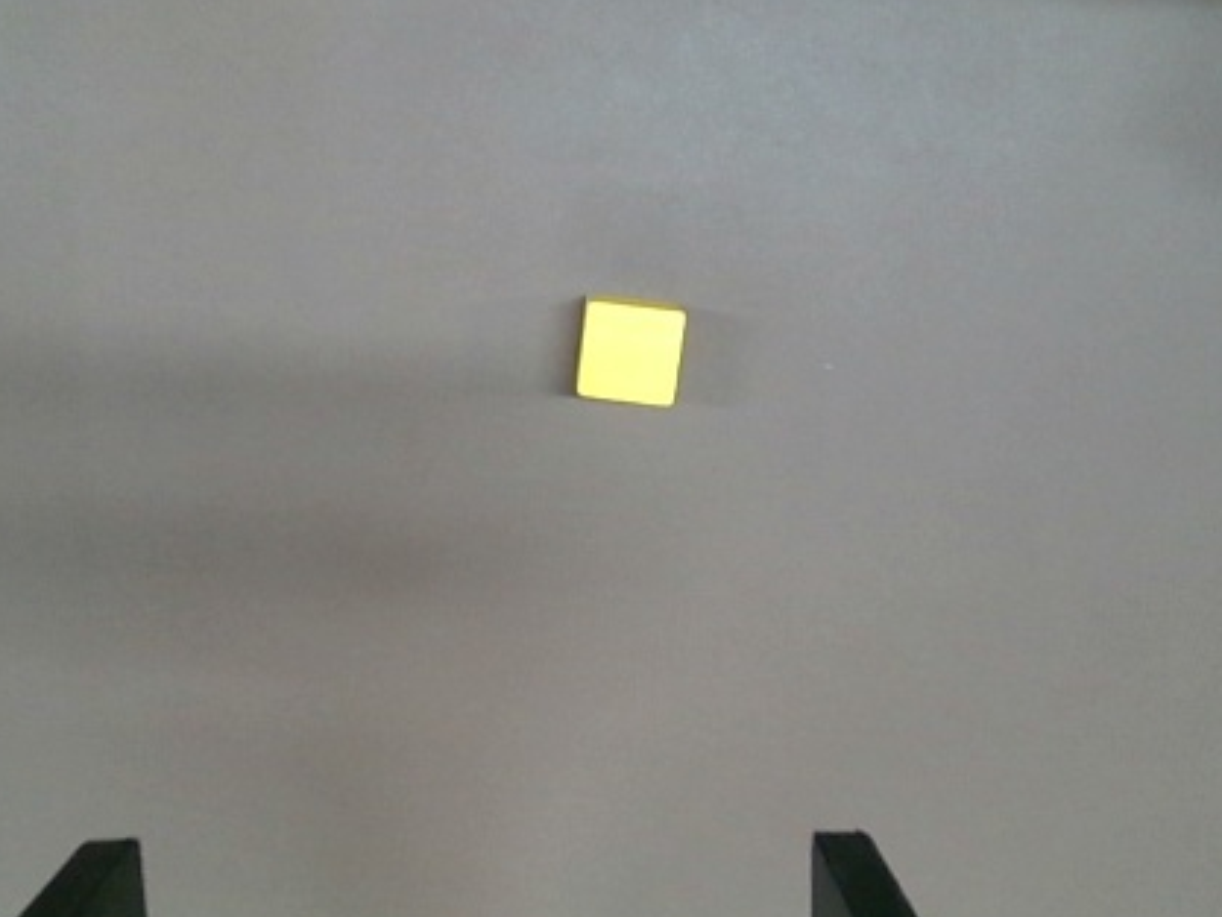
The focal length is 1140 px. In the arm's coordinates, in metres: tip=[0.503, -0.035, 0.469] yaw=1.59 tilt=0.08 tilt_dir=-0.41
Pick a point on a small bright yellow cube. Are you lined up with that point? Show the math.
Small bright yellow cube: at (628, 338)
Where the gripper would land: (557, 388)
Error right in the image ≈ 0.038 m
Error up in the image ≈ 0.031 m
Image right, in the arm's axes = (cos(yaw), sin(yaw)) = (cos(1.59), sin(1.59)) = (-0.019, 1.000)
Image up, in the arm's axes = (-sin(yaw), cos(yaw)) = (-1.000, -0.019)
Move = error right × image right + error up × image up = 0.038 × (-0.019, 1.000) + 0.031 × (-1.000, -0.019) = (-0.032, 0.037) m
Target = tip + move = (0.503, -0.035) + (-0.032, 0.037) = (0.471, 0.002) m
Distance to move = √((-0.032)² + 0.037²) = 0.049 m
Lined up (within 0.02 m)? 0.049 ≥ 0.02, so no
